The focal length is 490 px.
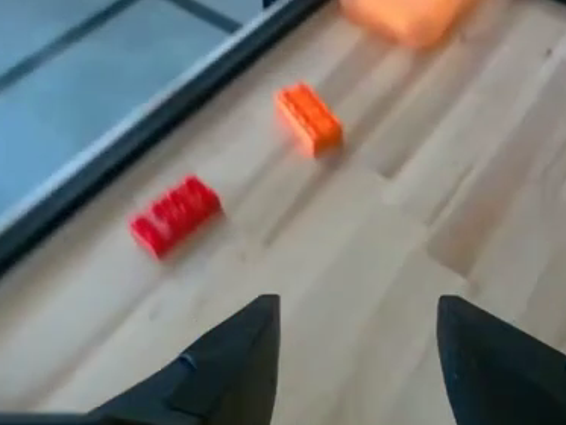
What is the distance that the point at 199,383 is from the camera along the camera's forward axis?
67 millimetres

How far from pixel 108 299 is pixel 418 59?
35.7 centimetres

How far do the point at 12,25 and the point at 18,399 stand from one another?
2.012m

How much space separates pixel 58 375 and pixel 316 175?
9.26 inches

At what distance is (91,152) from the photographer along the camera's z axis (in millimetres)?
419

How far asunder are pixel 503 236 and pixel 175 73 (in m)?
1.580

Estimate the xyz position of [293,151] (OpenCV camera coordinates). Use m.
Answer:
(0.010, -0.052, 0.423)

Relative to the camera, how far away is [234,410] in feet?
0.225

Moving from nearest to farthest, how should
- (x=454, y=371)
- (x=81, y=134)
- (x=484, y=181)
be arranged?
(x=454, y=371)
(x=484, y=181)
(x=81, y=134)

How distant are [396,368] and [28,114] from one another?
1.691 meters

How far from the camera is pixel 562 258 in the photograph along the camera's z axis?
0.354 m

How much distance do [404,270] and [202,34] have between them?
172.8 centimetres

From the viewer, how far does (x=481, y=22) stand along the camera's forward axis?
0.514m

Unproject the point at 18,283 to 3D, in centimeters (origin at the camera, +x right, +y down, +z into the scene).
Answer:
(-18.7, 5.1, 36.2)

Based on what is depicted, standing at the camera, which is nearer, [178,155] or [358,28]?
[178,155]

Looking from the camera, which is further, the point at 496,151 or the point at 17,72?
the point at 17,72

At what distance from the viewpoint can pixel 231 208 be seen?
0.392 meters

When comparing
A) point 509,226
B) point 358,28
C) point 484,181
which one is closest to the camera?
point 509,226

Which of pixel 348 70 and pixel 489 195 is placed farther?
pixel 348 70

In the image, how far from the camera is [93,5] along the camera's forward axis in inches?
79.06

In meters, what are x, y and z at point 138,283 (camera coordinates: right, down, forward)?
(-0.102, 0.051, 0.358)

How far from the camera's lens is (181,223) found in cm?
37.0

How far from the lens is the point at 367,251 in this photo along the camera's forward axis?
0.366m
